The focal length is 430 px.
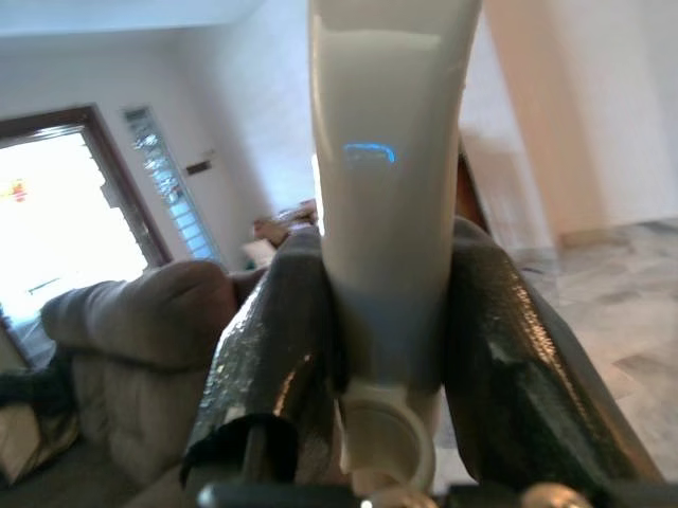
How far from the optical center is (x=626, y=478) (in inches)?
2.82

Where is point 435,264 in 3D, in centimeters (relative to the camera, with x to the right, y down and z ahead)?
(1.4, 0.2, 6.5)

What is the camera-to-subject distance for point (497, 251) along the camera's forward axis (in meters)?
0.072

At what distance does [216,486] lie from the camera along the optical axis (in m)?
0.110

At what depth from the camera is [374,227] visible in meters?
0.061

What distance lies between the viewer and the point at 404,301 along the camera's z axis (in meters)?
0.066

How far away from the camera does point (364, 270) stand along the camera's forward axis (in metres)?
0.064

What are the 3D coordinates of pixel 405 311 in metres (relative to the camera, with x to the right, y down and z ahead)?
(0.010, 0.009, 0.067)

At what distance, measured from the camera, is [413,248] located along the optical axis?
62 millimetres

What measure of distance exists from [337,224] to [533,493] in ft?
0.195

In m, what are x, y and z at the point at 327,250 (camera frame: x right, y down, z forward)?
(-0.002, 0.000, 0.067)

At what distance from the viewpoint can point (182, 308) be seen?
87.4 cm

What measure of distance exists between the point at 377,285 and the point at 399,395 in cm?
2.1

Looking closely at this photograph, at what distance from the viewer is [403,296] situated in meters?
0.066
